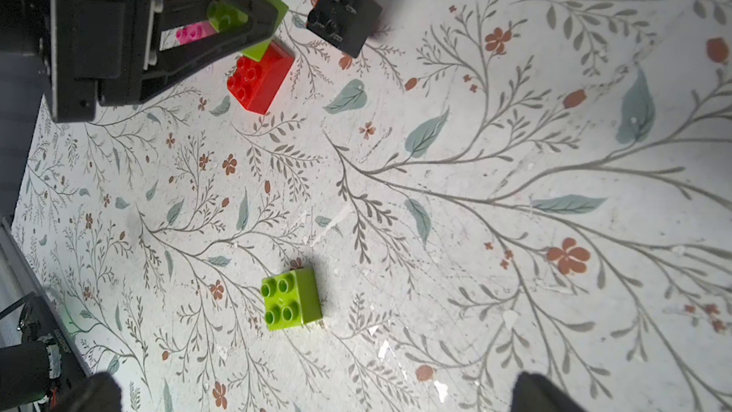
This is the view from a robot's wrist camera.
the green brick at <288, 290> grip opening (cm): 3.6
